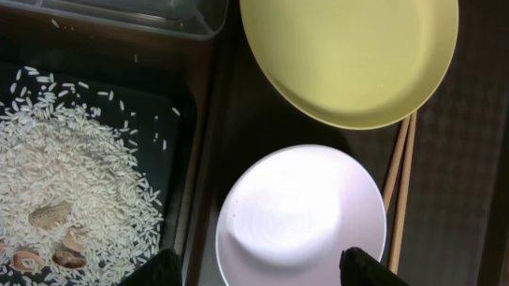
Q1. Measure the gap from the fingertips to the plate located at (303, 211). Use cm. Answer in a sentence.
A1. The Euclidean distance from the gripper fingertips to the plate located at (303, 211) is 15.5 cm.

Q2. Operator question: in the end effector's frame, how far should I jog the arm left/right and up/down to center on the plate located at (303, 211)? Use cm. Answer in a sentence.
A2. Aligning the claw with the plate located at (303, 211) in the gripper's own frame takes 3.7 cm right and 7.6 cm down.

